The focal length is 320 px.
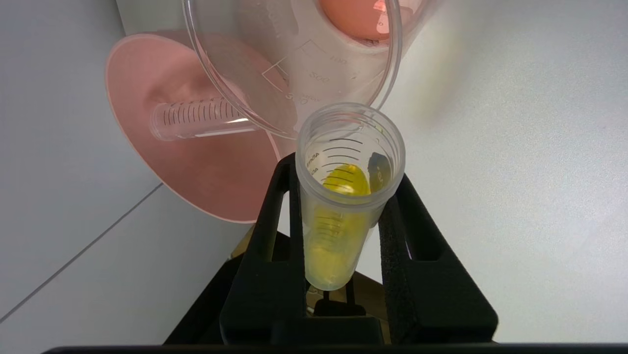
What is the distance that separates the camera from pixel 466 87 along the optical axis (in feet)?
0.62

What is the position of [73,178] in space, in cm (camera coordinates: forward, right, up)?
(30.1, -22.8, -0.4)

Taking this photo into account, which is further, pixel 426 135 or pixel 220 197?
pixel 220 197

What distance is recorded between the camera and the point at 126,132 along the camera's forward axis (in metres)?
0.25

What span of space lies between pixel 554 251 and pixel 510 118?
0.392ft

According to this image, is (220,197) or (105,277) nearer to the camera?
(220,197)

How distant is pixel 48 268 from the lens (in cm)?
31.4

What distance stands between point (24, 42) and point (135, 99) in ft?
0.26

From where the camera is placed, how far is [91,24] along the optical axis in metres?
0.26

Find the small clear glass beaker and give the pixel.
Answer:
[294,64]

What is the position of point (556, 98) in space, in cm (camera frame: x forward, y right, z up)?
(17.3, 13.6, 4.2)

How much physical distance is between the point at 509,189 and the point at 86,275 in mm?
437

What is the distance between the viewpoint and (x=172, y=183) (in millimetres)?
274

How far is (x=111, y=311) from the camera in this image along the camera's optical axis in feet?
1.41

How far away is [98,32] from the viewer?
268 mm

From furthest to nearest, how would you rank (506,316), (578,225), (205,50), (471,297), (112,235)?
(112,235)
(506,316)
(578,225)
(205,50)
(471,297)

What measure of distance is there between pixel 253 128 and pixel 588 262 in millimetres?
265

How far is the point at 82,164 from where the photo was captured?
305 millimetres
